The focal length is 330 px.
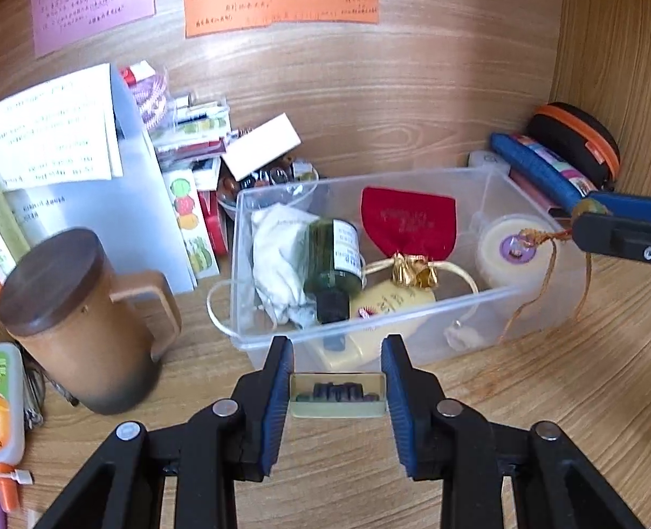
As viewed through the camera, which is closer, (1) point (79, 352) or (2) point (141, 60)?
(1) point (79, 352)

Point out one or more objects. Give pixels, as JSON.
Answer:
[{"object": "clear bin", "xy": [501, 182]}, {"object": "small clear case", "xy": [337, 394]}]

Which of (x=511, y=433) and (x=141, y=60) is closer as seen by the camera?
(x=511, y=433)

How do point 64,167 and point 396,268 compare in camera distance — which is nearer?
point 64,167

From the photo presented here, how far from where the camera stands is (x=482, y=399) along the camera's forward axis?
205mm

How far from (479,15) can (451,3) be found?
4.7cm

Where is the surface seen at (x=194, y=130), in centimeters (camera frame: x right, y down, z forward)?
(-10.7, -10.8, 23.9)

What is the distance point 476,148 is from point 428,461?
1.593ft

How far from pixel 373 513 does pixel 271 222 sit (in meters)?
0.221

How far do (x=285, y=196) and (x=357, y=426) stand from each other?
0.646 ft

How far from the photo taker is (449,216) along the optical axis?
255mm

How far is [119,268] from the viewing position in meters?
0.263

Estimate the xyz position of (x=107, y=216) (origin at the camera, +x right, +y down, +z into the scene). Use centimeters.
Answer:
(-18.3, -3.9, 23.2)

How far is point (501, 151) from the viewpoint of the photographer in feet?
1.360

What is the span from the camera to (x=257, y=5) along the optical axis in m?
0.256

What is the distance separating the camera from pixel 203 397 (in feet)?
0.710

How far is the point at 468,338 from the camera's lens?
8.40 inches

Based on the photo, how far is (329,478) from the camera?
0.174 m
